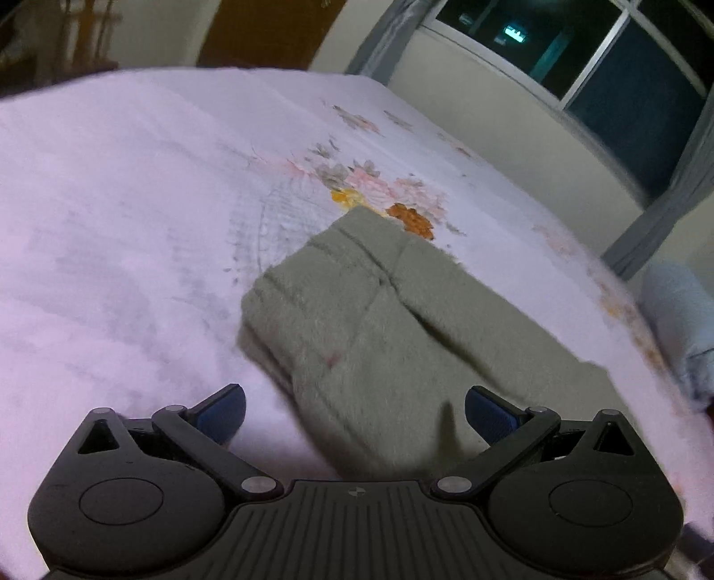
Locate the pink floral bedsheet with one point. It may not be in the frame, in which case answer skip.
<133, 214>
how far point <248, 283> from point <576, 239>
118.5 cm
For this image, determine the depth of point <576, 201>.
139.8 cm
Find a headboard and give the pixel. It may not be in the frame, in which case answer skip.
skip
